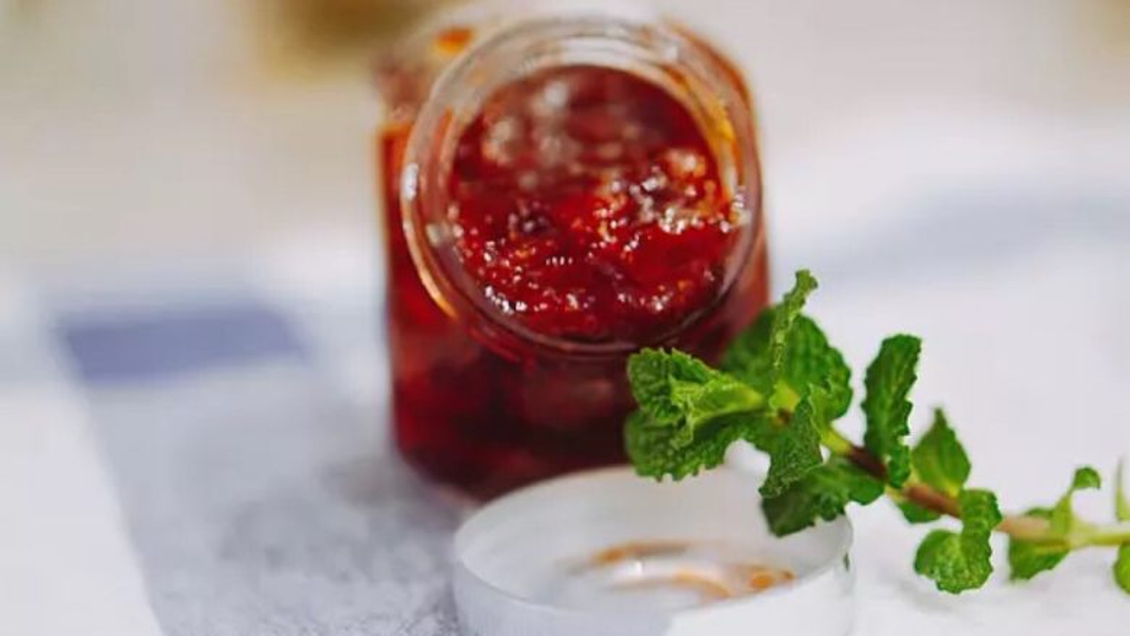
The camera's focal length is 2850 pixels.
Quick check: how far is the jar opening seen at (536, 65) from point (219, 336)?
12.4 cm.

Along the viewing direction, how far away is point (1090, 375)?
51.1 cm.

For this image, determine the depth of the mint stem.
42.6 cm.

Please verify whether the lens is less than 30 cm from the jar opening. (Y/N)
N.

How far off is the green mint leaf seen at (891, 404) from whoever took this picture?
42.3 cm.

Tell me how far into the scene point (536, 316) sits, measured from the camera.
44.8 cm.

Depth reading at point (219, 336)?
56.5 cm.

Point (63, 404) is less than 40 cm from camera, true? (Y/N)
N.

